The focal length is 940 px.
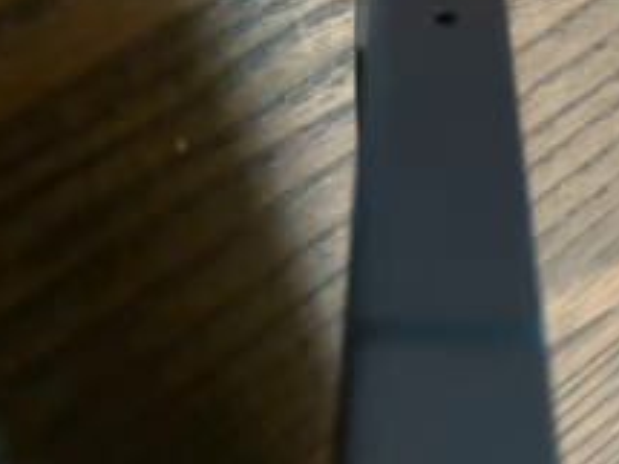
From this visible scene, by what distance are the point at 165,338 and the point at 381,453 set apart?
0.190 feet

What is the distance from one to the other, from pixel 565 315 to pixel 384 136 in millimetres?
100

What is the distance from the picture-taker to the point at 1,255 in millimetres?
98

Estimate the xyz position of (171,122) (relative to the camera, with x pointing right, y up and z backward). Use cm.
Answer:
(-1.4, 1.2, -10.3)

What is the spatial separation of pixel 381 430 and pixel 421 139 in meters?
0.03

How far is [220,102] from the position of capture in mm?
106

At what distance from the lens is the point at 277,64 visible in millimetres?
109

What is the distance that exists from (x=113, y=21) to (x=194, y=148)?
0.02 metres

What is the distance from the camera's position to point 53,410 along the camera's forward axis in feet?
0.36

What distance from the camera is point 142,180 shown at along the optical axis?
0.10 metres

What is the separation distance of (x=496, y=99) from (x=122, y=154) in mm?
42

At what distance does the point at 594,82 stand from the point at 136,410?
85 mm

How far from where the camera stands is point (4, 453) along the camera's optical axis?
4.20 inches

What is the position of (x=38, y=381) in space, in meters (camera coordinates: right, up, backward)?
(-0.028, -0.016, -0.106)

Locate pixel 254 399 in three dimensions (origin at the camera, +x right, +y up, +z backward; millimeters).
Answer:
(-7, -22, -126)

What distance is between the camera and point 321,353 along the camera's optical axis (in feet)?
0.43

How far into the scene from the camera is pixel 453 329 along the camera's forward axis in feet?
0.21

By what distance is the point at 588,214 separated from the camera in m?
0.16
